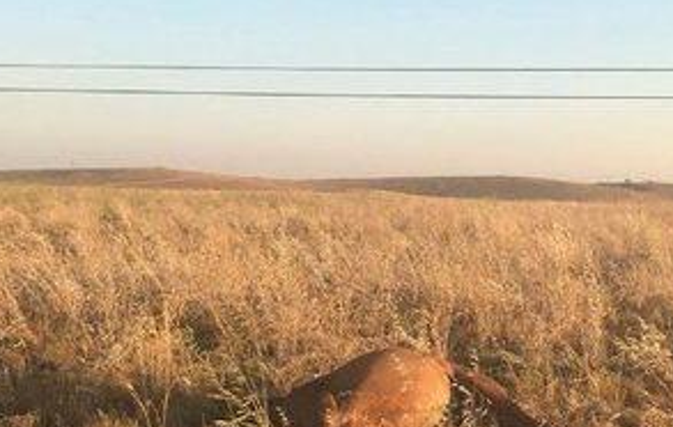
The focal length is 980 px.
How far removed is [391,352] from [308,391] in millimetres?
467

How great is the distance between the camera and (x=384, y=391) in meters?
4.73

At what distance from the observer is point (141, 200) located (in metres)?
26.3

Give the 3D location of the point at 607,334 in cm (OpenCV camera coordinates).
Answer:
(197, 88, 700)

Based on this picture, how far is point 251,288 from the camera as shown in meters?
7.88

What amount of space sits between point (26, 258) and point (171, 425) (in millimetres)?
4808

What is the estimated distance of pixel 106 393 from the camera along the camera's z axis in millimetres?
5576

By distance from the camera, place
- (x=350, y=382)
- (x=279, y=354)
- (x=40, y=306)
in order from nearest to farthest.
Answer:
(x=350, y=382) → (x=279, y=354) → (x=40, y=306)

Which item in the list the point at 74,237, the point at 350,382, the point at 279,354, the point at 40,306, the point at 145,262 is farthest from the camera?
the point at 74,237

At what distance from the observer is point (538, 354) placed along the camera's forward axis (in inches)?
247

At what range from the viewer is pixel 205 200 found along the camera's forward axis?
25.4 meters

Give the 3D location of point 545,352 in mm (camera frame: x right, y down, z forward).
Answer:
(1374, 916, 6346)

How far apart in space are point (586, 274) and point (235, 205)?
45.0 feet

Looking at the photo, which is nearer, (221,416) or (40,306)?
(221,416)

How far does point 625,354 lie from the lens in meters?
6.04

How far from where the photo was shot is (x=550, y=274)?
29.4ft

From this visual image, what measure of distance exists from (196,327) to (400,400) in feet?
8.88

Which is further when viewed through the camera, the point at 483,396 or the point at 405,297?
the point at 405,297

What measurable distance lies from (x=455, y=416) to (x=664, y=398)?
4.35ft

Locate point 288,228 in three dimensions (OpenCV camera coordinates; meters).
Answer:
(-0.75, 0.25, 15.39)

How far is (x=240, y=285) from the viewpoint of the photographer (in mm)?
7828

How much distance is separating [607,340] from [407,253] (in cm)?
388

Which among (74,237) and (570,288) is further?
(74,237)
